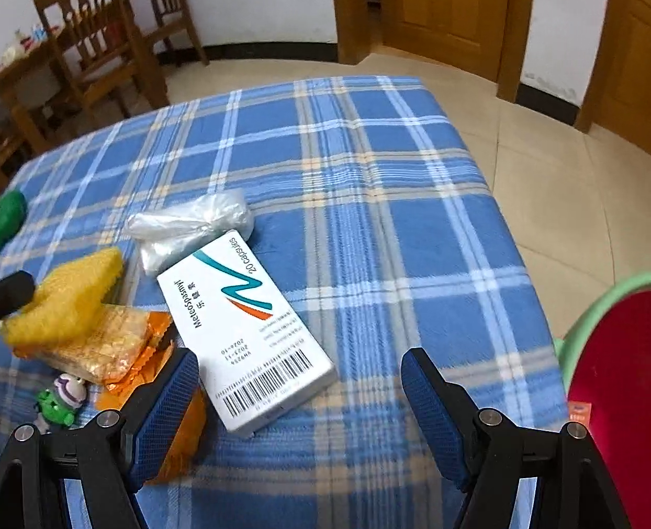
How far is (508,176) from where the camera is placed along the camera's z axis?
99.3 centimetres

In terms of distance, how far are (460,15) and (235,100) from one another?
1.74 metres

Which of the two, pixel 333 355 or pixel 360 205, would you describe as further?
pixel 360 205

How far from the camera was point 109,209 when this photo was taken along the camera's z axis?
0.21 metres

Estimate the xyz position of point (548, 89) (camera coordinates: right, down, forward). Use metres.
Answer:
(1.117, -0.851, 1.137)

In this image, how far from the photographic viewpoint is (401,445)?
115 mm

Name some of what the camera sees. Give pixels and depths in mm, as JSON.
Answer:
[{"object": "blue plaid tablecloth", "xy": [362, 160], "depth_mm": 214}, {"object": "white medicine box", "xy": [246, 333], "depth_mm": 128}, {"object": "orange snack wrapper", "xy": [129, 345], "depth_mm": 123}]

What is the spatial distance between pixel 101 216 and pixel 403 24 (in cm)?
203.1

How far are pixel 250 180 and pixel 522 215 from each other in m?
0.97

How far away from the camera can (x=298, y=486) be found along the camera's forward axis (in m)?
0.11

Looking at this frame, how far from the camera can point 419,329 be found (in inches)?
5.64

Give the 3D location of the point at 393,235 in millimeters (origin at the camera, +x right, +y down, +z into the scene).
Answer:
(38, -16, 175)

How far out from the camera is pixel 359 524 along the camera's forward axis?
97 millimetres

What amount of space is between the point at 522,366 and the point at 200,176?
23.7 cm

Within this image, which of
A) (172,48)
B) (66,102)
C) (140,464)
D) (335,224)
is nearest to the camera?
(140,464)

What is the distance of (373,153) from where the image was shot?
0.22 meters

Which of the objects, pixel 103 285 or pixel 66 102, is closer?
pixel 103 285

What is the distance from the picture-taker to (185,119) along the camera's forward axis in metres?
0.28
